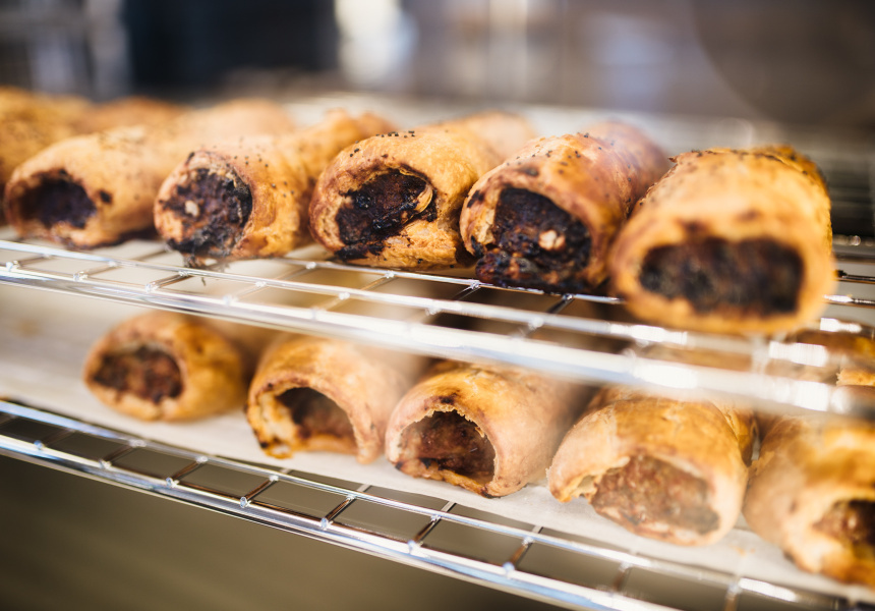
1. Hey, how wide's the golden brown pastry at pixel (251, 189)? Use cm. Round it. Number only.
4
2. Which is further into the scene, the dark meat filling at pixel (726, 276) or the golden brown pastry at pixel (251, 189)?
golden brown pastry
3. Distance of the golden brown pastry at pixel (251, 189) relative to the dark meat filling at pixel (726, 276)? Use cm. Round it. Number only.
17
